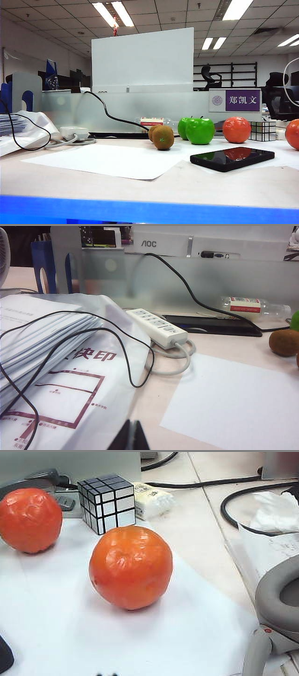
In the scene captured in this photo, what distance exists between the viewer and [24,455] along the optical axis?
55.0 centimetres

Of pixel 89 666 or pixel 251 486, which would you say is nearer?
pixel 89 666

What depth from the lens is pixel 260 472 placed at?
60.9 centimetres

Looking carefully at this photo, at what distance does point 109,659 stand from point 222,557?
18.6 cm

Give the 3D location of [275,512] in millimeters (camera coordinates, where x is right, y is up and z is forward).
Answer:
(163, 67, 453)

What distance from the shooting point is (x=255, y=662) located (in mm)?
251

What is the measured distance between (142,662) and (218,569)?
0.148 meters

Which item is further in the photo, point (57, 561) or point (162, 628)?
point (57, 561)

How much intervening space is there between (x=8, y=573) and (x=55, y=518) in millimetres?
81

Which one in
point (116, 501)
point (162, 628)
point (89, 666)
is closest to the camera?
point (89, 666)

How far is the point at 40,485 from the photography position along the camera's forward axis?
49.0cm

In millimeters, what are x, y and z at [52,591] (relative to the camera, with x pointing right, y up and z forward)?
(-100, -28, 358)

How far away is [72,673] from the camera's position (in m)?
0.273

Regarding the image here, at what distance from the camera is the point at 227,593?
34.8 centimetres

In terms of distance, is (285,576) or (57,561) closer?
(285,576)

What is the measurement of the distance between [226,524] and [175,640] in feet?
0.732

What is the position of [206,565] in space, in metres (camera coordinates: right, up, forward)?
(0.064, -0.001, 0.389)

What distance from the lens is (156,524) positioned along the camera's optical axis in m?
0.472

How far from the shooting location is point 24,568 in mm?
392

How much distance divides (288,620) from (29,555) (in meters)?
0.298

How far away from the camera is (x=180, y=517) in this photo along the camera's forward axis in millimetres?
490

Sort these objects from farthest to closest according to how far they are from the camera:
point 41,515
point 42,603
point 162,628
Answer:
point 41,515 → point 42,603 → point 162,628

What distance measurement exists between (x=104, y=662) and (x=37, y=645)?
0.062m
